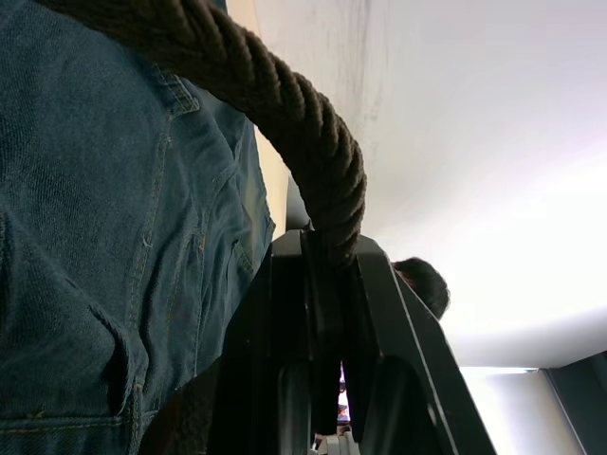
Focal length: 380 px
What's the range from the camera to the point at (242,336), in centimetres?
6.2 centimetres.
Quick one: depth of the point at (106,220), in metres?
0.187 metres.
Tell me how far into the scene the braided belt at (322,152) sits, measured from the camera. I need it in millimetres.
66 millimetres.
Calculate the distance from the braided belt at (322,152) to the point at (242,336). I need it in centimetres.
3.4 centimetres.
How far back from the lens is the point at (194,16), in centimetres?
5.7 centimetres.
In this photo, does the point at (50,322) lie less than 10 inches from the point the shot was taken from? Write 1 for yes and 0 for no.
1
